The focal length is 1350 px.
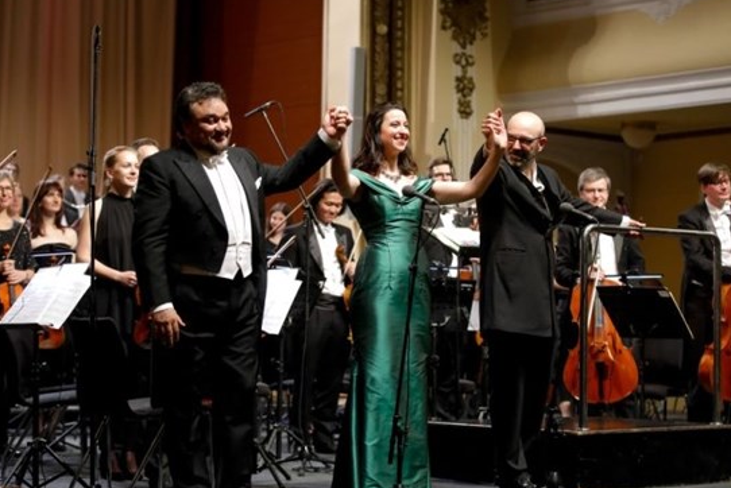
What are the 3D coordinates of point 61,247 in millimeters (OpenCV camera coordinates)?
(-1545, 17, 6875)

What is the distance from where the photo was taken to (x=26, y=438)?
7469 millimetres

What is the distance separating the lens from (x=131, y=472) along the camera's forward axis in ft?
19.0

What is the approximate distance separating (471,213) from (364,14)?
3.53m

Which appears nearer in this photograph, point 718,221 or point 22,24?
point 718,221

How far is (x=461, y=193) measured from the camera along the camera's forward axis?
196 inches

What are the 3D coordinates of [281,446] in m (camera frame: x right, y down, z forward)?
(-0.44, 1.06, 7.02)

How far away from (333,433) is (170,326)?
3108 mm

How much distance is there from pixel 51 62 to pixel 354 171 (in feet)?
22.2

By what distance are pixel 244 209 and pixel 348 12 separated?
6468 mm

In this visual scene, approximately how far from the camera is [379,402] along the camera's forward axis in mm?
4843

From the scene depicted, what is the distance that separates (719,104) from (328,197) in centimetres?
462

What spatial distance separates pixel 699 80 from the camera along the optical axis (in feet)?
34.4

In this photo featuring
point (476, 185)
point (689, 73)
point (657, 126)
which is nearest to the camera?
point (476, 185)

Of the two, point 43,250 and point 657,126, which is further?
point 657,126

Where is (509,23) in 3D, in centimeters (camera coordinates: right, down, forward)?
(127, -194, 1186)

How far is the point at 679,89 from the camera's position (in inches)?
418

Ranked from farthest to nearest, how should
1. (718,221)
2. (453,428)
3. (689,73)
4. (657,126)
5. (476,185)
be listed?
(657,126) → (689,73) → (718,221) → (453,428) → (476,185)

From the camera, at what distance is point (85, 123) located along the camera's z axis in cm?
1133

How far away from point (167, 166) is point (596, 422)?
2.42 metres

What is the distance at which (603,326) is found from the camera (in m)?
6.45

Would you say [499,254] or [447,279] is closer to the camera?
[499,254]

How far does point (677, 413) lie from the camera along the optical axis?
422 inches
